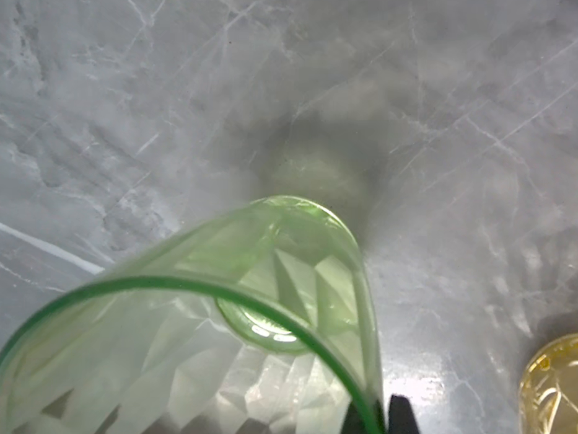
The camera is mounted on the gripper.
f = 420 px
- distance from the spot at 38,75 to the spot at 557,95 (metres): 0.225
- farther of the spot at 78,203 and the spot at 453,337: spot at 78,203
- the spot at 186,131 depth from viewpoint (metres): 0.195
